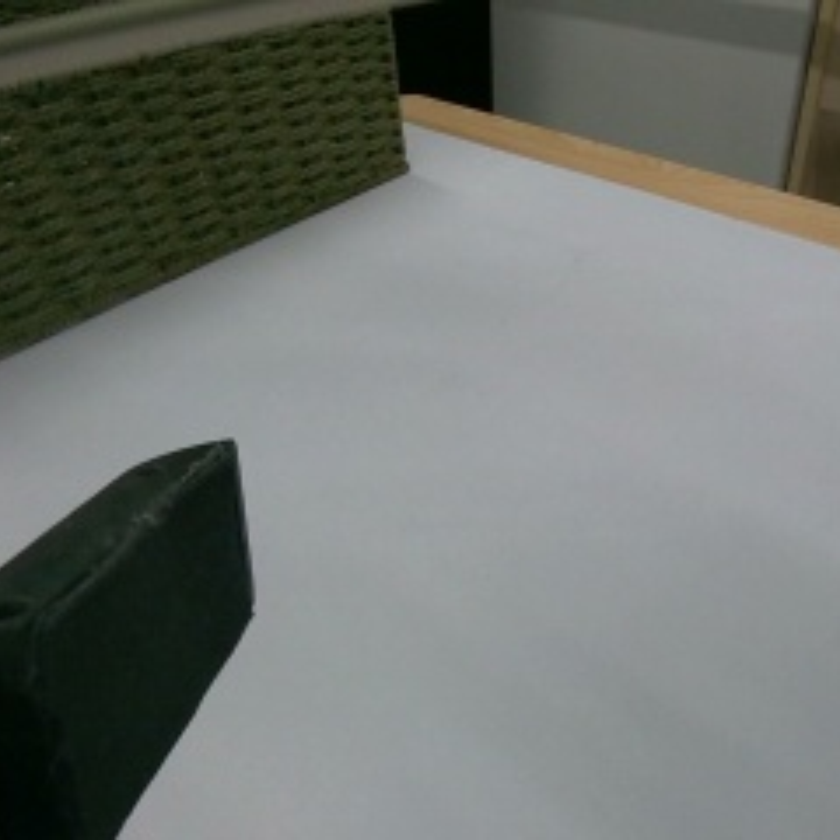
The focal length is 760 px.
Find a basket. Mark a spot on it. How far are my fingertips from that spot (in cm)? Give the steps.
Where the fingertips would meet: at (590, 463), depth ≈ 11.2 cm
Basket: at (15, 204), depth ≈ 35.7 cm
Ahead = object depth - fingertip depth = 35.7 - 11.2 = 24.5 cm
Right of the fingertips ≈ -25.3 cm
Down from the fingertips ≈ -10.8 cm
Distance = √(ahead² + right² + down²) = √(24.5² + (-25.3)² + (-10.8)²) = 36.8 cm
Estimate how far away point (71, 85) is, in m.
0.356
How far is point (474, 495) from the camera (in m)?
0.298
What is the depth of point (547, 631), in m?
0.250
